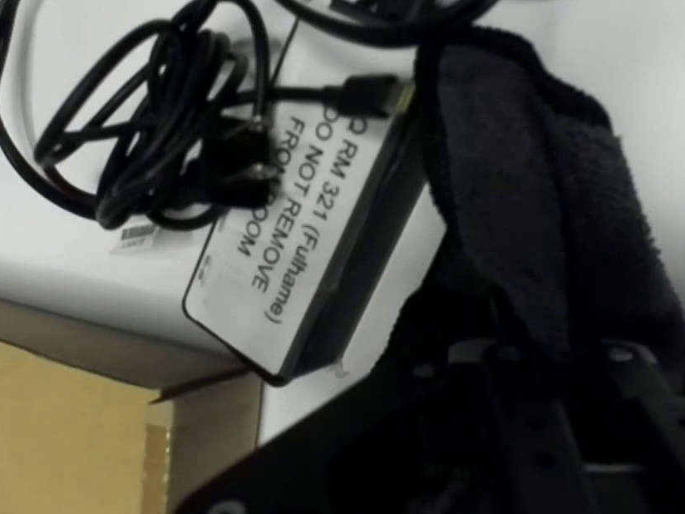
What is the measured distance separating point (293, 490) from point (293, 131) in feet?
0.378

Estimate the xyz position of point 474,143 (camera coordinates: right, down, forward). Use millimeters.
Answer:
(29, -25, 133)

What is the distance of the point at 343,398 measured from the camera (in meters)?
0.112

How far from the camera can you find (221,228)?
195 millimetres

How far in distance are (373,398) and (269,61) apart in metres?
0.112

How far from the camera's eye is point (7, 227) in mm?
285

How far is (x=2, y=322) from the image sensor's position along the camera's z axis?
249mm

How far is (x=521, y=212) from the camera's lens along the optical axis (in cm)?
12.9

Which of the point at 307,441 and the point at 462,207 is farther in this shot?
the point at 462,207

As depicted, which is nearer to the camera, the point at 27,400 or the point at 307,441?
the point at 307,441

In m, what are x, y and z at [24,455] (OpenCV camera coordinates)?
(-0.137, 0.086, 0.283)

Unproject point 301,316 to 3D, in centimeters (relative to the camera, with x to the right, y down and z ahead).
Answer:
(-1.2, 1.8, 18.2)

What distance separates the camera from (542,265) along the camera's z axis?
5.05 inches

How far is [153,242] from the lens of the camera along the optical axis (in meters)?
0.247

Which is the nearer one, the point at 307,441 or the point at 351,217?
the point at 307,441

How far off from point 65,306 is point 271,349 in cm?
12.6

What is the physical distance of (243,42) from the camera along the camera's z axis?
0.650 feet

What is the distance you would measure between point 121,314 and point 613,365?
0.199 metres

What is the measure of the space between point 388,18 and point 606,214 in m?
0.081

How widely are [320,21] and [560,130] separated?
0.067m

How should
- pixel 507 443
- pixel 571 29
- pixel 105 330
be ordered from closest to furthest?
1. pixel 507 443
2. pixel 571 29
3. pixel 105 330

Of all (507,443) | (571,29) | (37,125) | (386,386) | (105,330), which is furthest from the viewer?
(37,125)

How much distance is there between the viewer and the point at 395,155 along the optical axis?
169 millimetres
